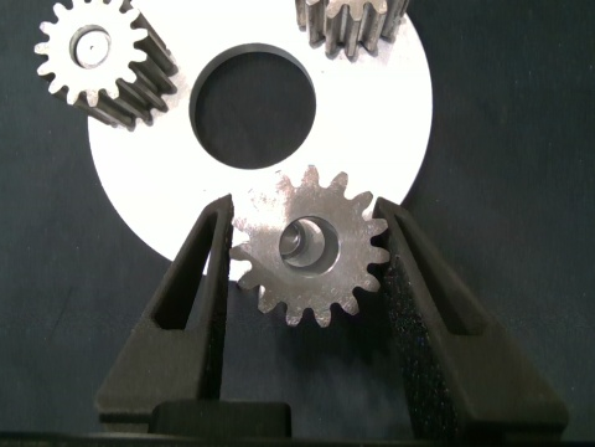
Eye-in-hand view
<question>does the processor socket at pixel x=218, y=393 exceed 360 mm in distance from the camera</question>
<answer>Can't see any processor socket</answer>
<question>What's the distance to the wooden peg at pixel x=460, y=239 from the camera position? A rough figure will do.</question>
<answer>Not in view</answer>
